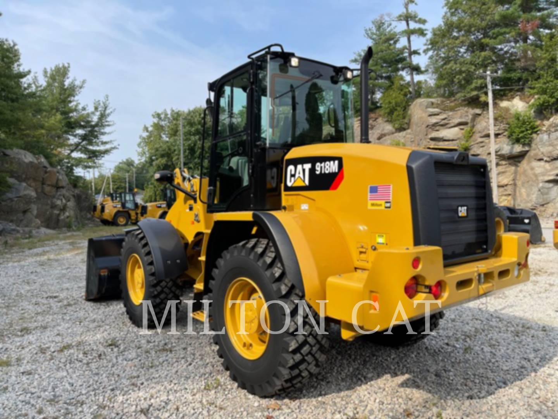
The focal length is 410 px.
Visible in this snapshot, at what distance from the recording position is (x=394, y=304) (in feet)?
8.21

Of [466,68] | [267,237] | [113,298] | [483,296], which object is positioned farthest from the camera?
[466,68]

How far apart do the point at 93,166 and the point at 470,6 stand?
31.4m

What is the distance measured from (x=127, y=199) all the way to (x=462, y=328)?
25374 mm

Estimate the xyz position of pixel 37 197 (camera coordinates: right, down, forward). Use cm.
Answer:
(-1274, -62, 2162)

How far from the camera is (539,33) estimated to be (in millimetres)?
27781

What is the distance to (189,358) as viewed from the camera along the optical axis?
3.92 m

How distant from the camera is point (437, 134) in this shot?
28.5 meters

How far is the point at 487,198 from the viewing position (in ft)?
11.3

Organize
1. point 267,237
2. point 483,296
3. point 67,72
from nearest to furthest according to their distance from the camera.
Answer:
1. point 483,296
2. point 267,237
3. point 67,72

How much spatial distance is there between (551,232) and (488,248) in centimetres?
1473

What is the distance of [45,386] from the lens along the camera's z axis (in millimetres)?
3373

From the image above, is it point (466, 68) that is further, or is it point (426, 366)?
point (466, 68)

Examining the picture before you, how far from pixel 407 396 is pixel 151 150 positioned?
39651mm

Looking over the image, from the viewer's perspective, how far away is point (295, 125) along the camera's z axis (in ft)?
12.7

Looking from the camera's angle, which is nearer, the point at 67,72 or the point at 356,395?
the point at 356,395

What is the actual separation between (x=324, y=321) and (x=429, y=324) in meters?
1.49

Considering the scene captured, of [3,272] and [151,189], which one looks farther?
[151,189]

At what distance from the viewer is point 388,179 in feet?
9.48

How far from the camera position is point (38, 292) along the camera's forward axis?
6.88 meters

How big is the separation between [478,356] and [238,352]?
2.36 meters

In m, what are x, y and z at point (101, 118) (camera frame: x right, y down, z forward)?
(-14.42, -7.34, 33.34)

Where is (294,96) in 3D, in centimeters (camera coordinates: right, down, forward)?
(14, -106, 388)
